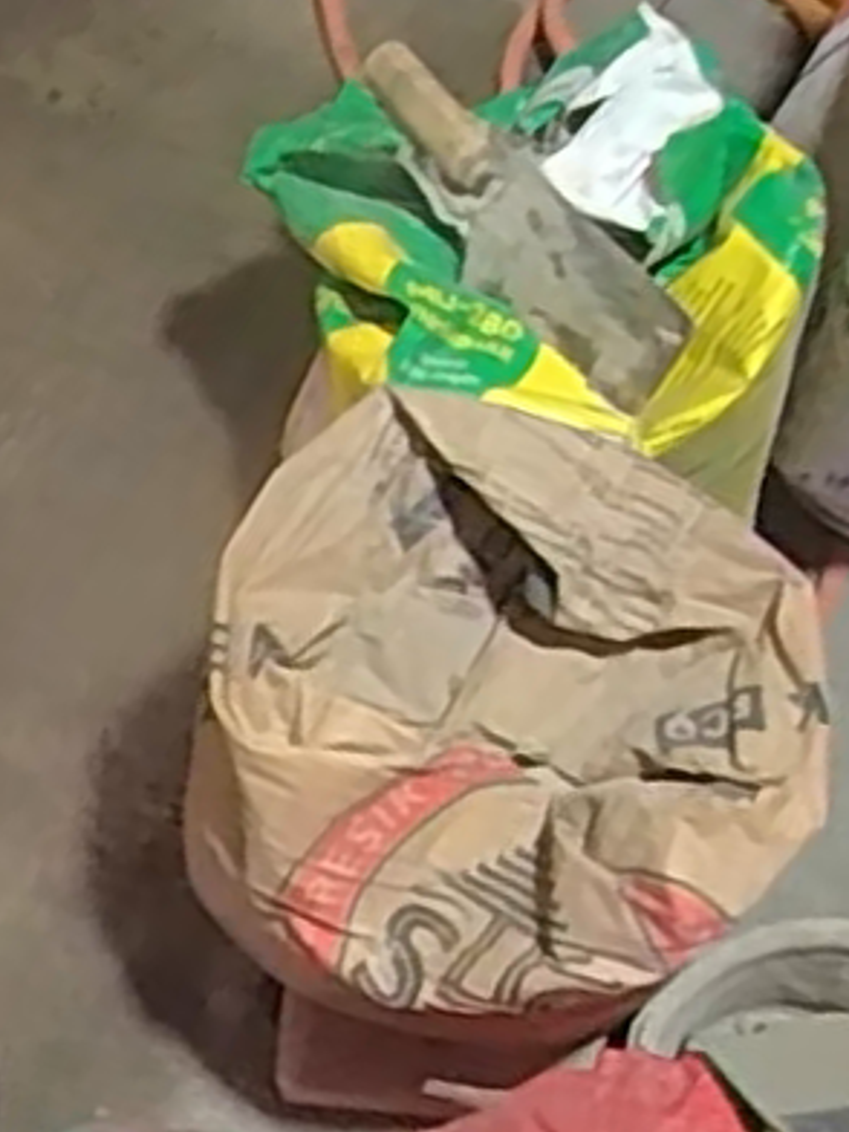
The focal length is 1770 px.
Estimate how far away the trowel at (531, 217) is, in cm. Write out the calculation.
Opposite edges: (359, 75), (663, 379)
Real span: about 24.8 cm
Span in the image = sqrt((663 - 359)^2 + (379 - 75)^2) = 430 px
Distance = focal length * real span / span in the image = 1770 * 24.8 / 430 = 102.1 cm
